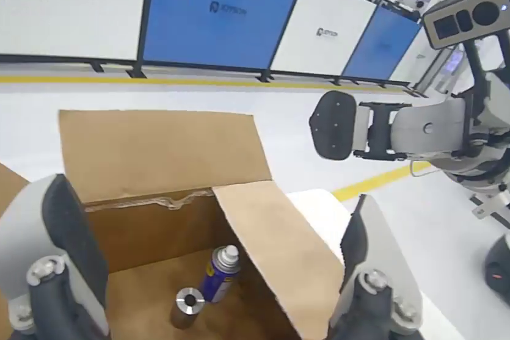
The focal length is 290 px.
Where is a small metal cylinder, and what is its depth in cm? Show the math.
Position in the image: (189, 303)
Edge pixels: (174, 325), (197, 289)
Size in pixels = sqrt((197 - 174)^2 + (325 - 289)^2) = 43 px
True size: about 5.9 cm
Depth = focal length * true size / size in pixels = 290 * 5.9 / 43 = 39.8 cm
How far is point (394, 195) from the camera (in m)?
2.18
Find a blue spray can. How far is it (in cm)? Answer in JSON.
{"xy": [223, 265], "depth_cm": 39.8}
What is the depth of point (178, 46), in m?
2.46
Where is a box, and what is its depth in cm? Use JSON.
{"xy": [167, 187], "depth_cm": 38.7}
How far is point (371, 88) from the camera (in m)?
4.30
